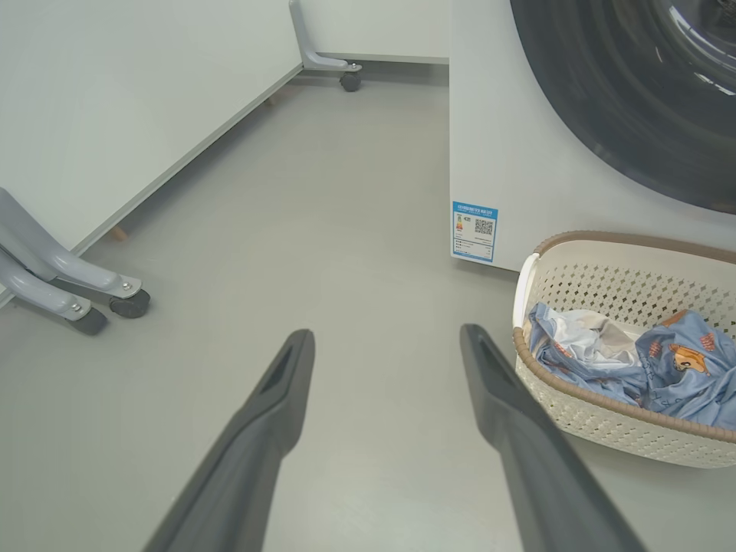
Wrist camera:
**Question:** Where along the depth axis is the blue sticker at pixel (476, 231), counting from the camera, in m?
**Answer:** About 0.57 meters from the camera.

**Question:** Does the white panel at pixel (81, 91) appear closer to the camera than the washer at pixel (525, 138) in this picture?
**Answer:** no

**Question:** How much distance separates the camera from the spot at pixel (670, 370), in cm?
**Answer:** That's 40 centimeters.

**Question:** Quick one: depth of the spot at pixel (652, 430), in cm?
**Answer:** Roughly 32 centimeters from the viewpoint.

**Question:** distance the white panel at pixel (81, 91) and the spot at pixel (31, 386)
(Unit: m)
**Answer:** Estimated: 0.52 meters.

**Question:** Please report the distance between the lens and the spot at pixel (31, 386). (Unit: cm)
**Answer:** 62 centimeters.

